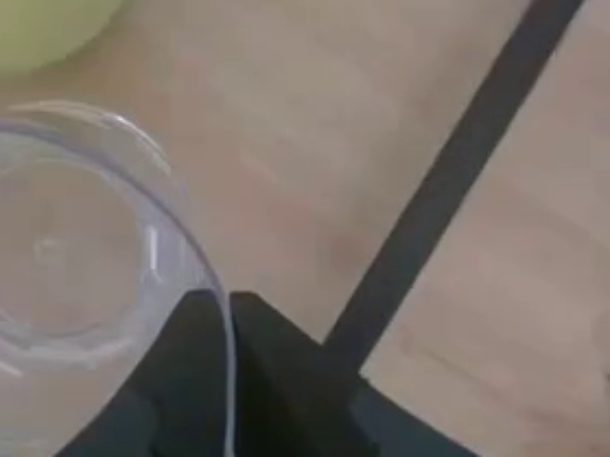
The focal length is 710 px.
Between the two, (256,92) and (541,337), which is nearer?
(256,92)

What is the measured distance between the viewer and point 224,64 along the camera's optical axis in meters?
0.23

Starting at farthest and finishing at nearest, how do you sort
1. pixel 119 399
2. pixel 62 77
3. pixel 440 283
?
pixel 440 283 > pixel 62 77 > pixel 119 399

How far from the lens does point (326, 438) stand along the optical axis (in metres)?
0.07

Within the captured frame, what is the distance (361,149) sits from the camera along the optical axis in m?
0.23

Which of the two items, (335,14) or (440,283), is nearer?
(335,14)

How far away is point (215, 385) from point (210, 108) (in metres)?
0.16

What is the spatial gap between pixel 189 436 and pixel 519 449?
0.36 metres

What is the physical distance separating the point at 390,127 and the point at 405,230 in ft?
0.12

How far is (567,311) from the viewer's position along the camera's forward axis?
1.304 ft

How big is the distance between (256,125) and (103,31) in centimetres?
5.7

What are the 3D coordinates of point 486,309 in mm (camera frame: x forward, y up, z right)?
(390, -41, 90)

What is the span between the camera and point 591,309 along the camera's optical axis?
1.312 feet

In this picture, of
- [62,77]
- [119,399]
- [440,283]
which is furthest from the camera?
[440,283]

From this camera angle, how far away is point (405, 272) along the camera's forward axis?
22.1cm

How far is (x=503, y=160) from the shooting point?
1.294 ft

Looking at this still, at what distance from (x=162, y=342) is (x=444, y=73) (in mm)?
175

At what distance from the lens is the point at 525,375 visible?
39.3cm

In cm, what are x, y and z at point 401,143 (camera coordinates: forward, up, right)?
(23.5, 2.7, 2.9)

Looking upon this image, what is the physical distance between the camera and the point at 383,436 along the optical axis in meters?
0.07

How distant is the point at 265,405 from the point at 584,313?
347mm

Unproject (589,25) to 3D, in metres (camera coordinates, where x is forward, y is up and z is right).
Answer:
(0.405, 0.107, 0.146)

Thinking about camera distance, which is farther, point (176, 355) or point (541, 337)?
point (541, 337)
